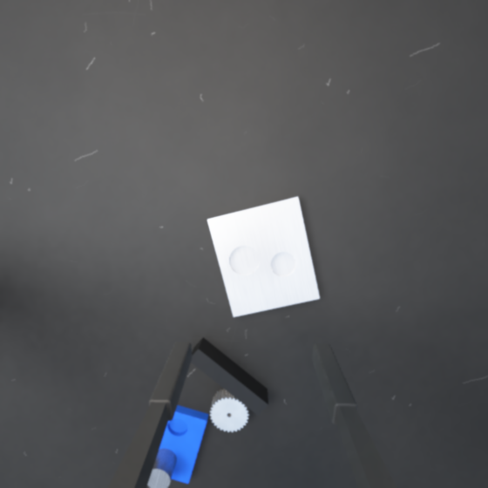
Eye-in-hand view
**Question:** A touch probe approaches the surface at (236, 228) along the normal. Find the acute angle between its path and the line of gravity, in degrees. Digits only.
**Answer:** 0

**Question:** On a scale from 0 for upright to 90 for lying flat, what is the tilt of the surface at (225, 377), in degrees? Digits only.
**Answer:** 89

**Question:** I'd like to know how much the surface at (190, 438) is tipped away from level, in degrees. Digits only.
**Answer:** 0

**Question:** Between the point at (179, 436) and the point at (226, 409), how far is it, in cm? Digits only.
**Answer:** 7

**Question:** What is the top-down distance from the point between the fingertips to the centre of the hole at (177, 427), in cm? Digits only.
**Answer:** 19

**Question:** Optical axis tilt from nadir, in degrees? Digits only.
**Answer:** 9

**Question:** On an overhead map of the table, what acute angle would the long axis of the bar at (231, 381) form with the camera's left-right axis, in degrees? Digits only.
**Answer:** 40

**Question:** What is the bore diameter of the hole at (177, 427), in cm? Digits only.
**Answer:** 2

